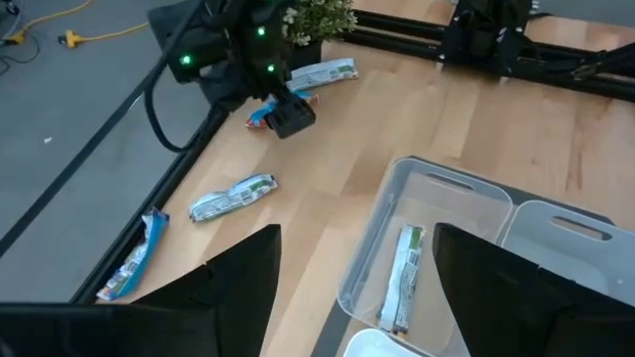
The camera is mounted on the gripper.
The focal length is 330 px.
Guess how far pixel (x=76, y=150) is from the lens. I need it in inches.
The depth is 69.5 inches.
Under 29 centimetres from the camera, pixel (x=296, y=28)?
No.
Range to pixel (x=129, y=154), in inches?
66.6 inches from the camera.
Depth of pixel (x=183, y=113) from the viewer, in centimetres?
179.0 centimetres, roughly.
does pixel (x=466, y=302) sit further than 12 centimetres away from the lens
No.
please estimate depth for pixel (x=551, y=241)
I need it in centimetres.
Close to 39.9 centimetres.
